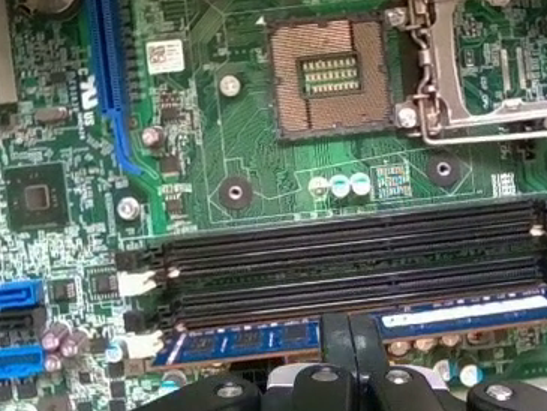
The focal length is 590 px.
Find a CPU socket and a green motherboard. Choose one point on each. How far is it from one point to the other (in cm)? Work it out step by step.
CPU socket: at (328, 77), depth ≈ 21.1 cm
Green motherboard: at (215, 159), depth ≈ 21.3 cm
Gap in the image plane ≈ 5.0 cm
Depth gap = 21.3 − 21.1 = 0.2 cm
Distance = √(gap in the image plane² + depth gap²) = √(5.0² + 0.2²) = 5.0 cm
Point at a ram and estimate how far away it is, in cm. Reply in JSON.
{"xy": [472, 318], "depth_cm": 18.5}
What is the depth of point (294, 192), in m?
0.213
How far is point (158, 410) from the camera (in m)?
0.099
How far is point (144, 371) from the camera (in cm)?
21.4
